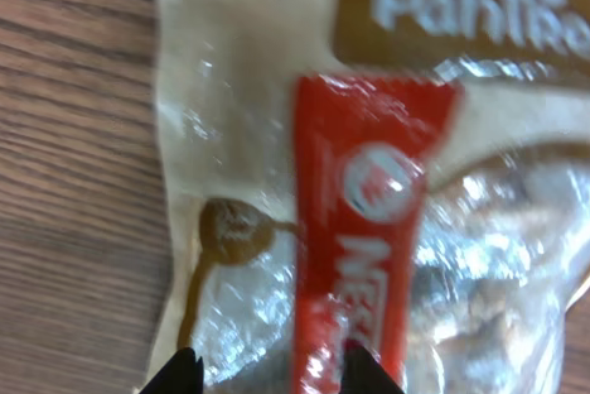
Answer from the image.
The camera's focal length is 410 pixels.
How far to the left or right of where the gripper is pointing is the snack pouch at (542, 178)?
(A) 2.6 inches left (B) 2.6 inches right
B
How far to the left or right of where the gripper is pointing is the red stick packet?
(A) 0.9 inches right (B) 0.9 inches left
A
Distance the end effector must still advance to draw even with the red stick packet? Use inches.
0.7 inches.
So how far away from us is the snack pouch at (542, 178) in this picture?
(A) 3.7 inches (B) 2.0 inches
A
I'm the arm. In my wrist camera, how far is the red stick packet above or below where I'm pointing?
(A) 2.1 inches up (B) 2.1 inches down
A
